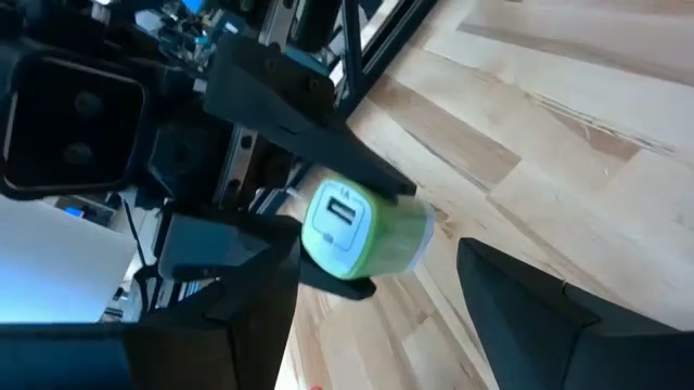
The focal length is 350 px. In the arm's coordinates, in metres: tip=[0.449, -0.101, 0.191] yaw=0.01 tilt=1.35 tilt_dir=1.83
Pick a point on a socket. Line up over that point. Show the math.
Socket: at (338, 218)
Going straight down, the gripper lands at: (381, 258)
Gap right in the picture ≈ -0.001 m
Gap up in the picture ≈ 0.007 m
Picture right, in the arm's axes = (cos(yaw), sin(yaw)) = (cos(0.01), sin(0.01)) = (1.000, 0.010)
Picture up, in the arm's axes = (-sin(yaw), cos(yaw)) = (-0.010, 1.000)
Move = gap right × picture right + gap up × picture up = -0.001 × (1.000, 0.010) + 0.007 × (-0.010, 1.000) = (-0.001, 0.007) m
Goal = tip + move = (0.449, -0.101) + (-0.001, 0.007) = (0.448, -0.094) m
Length of the move = √((-0.001)² + 0.007²) = 0.007 m
Lined up before the move (within 0.02 m)? 0.007 < 0.02, so yes
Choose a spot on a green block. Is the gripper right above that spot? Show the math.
Green block: at (363, 230)
Going straight down, the gripper lands at: (381, 258)
Gap right in the picture ≈ 0.005 m (measured in the arm's xy plane; from this camera angle, the point appears left of the landing spot)
Gap up in the picture ≈ 0.001 m
Picture right, in the arm's axes = (cos(yaw), sin(yaw)) = (cos(0.01), sin(0.01)) = (1.000, 0.010)
Picture up, in the arm's axes = (-sin(yaw), cos(yaw)) = (-0.010, 1.000)
Move = gap right × picture right + gap up × picture up = 0.005 × (1.000, 0.010) + 0.001 × (-0.010, 1.000) = (0.005, 0.001) m
Goal = tip + move = (0.449, -0.101) + (0.005, 0.001) = (0.454, -0.100) m
Length of the move = √(0.005² + 0.001²) = 0.005 m
Lined up (within 0.02 m)? 0.005 < 0.02, so yes
